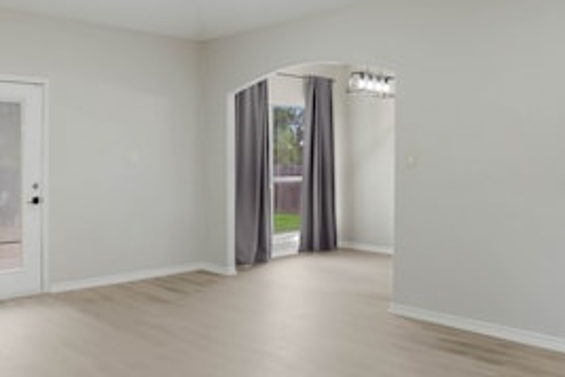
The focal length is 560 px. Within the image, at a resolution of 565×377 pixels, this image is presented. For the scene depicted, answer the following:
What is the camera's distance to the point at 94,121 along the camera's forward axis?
5721 millimetres

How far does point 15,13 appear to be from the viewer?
5.03m

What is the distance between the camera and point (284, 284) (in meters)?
6.23

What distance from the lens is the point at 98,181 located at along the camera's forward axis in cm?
579

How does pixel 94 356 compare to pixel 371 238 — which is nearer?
pixel 94 356

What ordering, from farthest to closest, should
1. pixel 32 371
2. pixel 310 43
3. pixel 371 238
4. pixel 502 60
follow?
pixel 371 238 → pixel 310 43 → pixel 502 60 → pixel 32 371

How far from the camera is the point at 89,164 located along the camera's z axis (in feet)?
18.7

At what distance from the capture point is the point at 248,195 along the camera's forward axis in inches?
288

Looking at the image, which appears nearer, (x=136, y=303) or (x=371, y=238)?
(x=136, y=303)

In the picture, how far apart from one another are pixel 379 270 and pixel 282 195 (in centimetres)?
202

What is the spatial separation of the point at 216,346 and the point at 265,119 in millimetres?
4067

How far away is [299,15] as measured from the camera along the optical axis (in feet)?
18.7

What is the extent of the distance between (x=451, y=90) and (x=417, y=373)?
2303mm

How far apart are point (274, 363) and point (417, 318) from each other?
171 centimetres

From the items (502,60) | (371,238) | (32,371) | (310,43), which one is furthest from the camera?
(371,238)

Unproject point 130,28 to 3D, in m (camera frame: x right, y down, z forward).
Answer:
(-1.72, -1.78, 5.96)

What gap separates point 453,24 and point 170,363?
3.45 meters

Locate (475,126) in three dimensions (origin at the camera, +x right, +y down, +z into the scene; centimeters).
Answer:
(148, -50, 470)

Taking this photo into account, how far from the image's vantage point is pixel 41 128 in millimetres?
5277

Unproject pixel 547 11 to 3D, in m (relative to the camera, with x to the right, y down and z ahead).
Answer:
(1.86, -1.28, 4.31)

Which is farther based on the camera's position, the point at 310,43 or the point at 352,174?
the point at 352,174

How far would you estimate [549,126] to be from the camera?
14.3 ft

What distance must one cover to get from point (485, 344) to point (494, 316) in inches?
12.4
